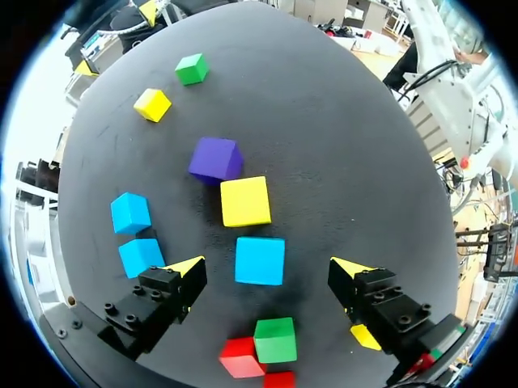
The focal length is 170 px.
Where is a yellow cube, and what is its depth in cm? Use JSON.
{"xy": [244, 201], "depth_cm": 10.9}
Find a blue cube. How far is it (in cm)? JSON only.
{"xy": [259, 260], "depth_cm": 10.3}
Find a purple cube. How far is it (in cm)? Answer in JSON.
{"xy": [216, 158], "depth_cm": 11.5}
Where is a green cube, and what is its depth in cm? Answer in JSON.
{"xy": [275, 340], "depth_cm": 9.1}
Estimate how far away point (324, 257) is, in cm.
12.9
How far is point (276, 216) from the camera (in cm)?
13.7
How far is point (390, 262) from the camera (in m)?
0.12
